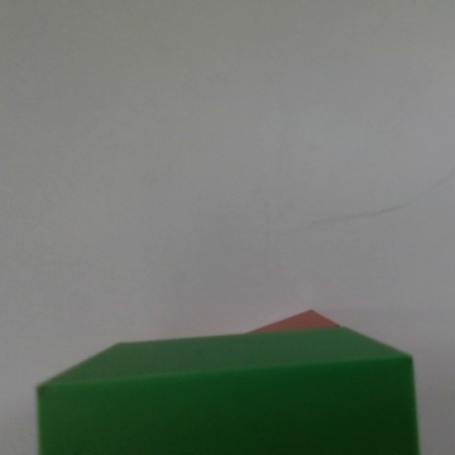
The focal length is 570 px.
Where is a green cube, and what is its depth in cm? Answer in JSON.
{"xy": [229, 398], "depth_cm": 9.3}
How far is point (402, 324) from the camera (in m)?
0.174
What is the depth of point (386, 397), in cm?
10.4
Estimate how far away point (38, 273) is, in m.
0.176
